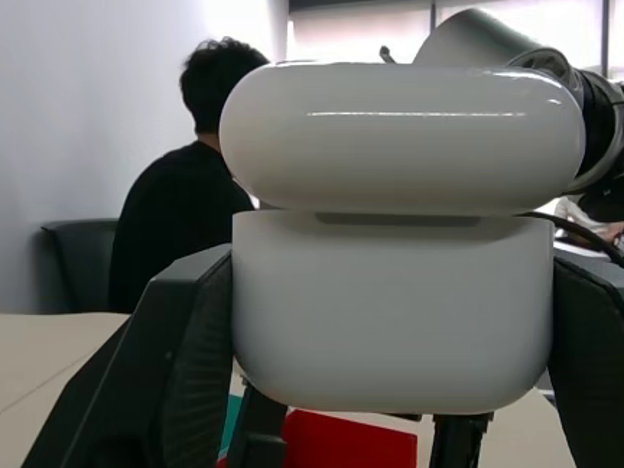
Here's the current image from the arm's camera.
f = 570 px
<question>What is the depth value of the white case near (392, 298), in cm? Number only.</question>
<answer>8.5</answer>
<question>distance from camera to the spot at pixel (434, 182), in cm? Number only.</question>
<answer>7.7</answer>
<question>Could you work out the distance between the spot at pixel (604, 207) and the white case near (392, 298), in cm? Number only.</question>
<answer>30.3</answer>
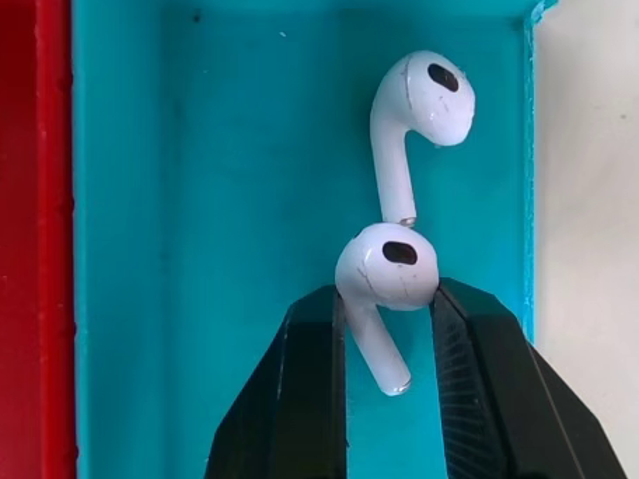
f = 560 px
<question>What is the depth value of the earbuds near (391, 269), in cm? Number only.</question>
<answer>9.2</answer>
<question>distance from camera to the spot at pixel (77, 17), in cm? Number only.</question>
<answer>8.6</answer>
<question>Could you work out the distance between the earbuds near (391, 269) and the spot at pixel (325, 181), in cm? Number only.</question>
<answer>3.7</answer>
